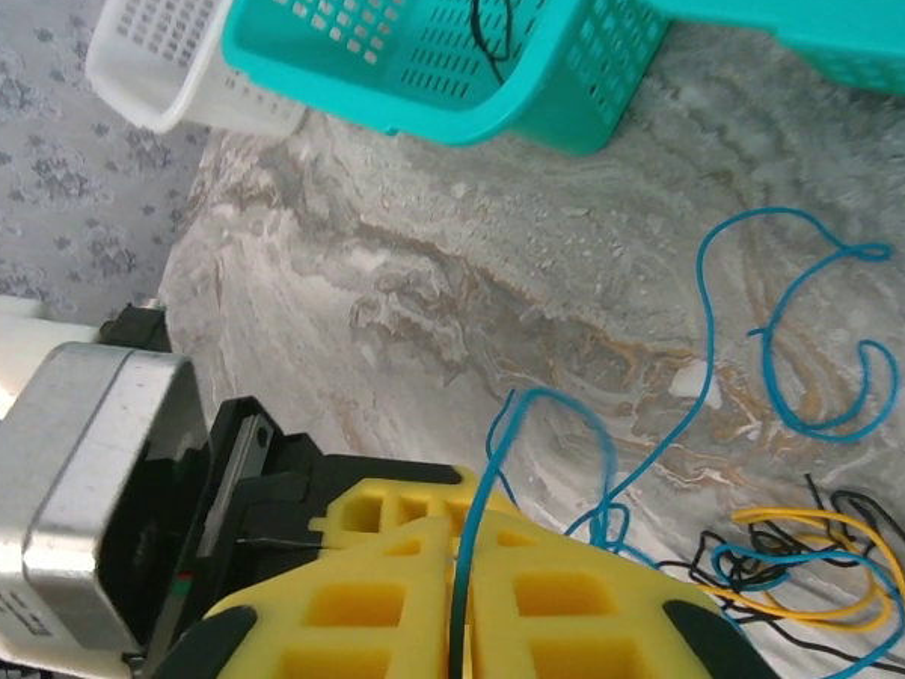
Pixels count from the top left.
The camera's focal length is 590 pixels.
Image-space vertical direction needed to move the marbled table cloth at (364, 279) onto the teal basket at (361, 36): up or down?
up
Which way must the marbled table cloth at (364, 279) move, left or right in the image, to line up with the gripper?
right
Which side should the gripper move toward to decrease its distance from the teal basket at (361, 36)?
left
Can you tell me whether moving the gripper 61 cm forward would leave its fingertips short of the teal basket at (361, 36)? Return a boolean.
False
